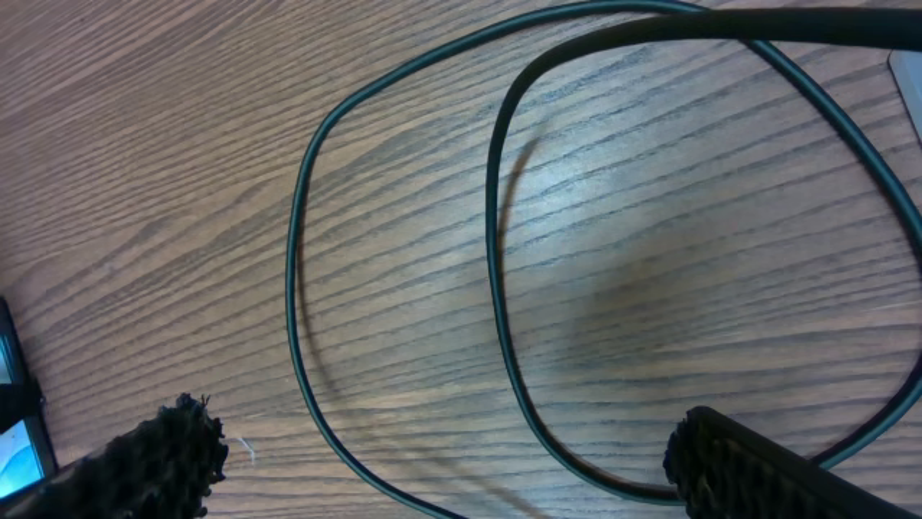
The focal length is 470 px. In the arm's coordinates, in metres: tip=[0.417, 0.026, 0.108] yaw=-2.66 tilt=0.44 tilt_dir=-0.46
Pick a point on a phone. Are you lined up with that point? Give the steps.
Phone: pixel (26, 454)
Where the gripper would land: (527, 317)
Error right in the image ≈ -0.318 m
Error up in the image ≈ -0.108 m
Image right, in the arm's axes = (cos(yaw), sin(yaw)) = (cos(-2.66), sin(-2.66)) = (-0.886, -0.463)
Image up, in the arm's axes = (-sin(yaw), cos(yaw)) = (0.463, -0.886)
Move = error right · image right + error up · image up = -0.318 · (-0.886, -0.463) + (-0.108) · (0.463, -0.886) = (0.232, 0.243) m
Target = tip + move = (0.417, 0.026) + (0.232, 0.243) = (0.649, 0.269) m
Length of the move = √(0.232² + 0.243²) = 0.336 m
Lined up (within 0.02 m)? 0.336 ≥ 0.02, so no
